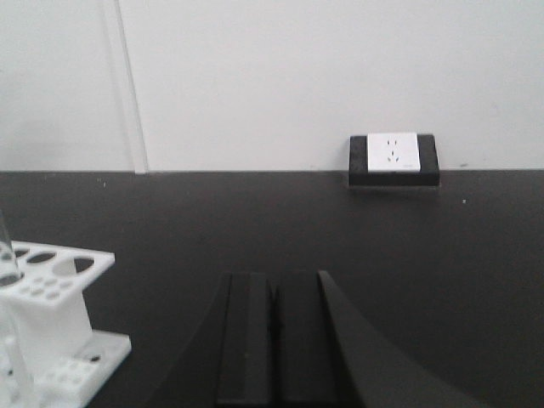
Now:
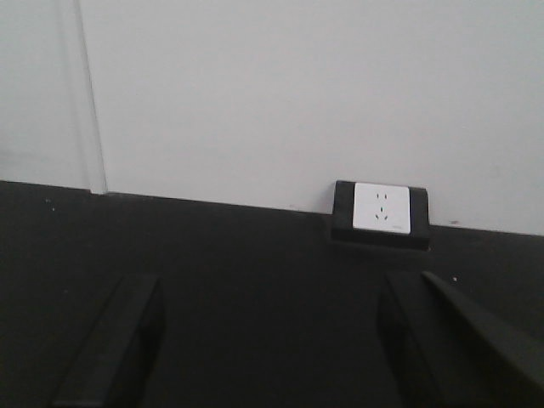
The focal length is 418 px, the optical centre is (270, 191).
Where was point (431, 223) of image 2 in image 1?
[442, 167]
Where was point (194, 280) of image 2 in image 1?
[230, 216]
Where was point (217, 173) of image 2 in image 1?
[243, 143]
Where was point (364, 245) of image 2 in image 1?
[379, 185]
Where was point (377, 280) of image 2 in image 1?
[392, 206]
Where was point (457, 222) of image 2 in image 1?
[466, 165]
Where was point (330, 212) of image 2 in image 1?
[347, 167]
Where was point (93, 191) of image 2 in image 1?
[136, 172]
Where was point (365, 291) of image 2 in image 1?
[382, 213]
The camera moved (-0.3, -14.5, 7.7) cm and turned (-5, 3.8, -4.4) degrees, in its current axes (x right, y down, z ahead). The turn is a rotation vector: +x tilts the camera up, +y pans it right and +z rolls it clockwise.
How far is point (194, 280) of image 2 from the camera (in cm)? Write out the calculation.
In image 1: (230, 216)
Lens distortion: small
Corrected for the turn = (230, 216) rotated by (5, -3.8, 4.4) degrees = (201, 175)
Shift in y = 175 - 280 = -105 px
Pixels from centre = 175 - 191 = -16 px
Depth = (focal length * move down - pixels from centre * move ahead) / shift = (418 * (-14.5) - (-16) * 7.7) / (-105) = (-6061 - (-123.2)) / (-105) = -5937.8 / (-105) = 56.6 cm
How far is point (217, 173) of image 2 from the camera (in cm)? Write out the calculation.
In image 1: (243, 143)
Lens distortion: small
Corrected for the turn = (243, 143) rotated by (5, -3.8, 4.4) degrees = (220, 102)
Shift in y = 102 - 173 = -71 px
Pixels from centre = 102 - 191 = -89 px
Depth = (focal length * move down - pixels from centre * move ahead) / shift = (418 * (-14.5) - (-89) * 7.7) / (-71) = (-6061 - (-685.3)) / (-71) = -5375.7 / (-71) = 75.7 cm
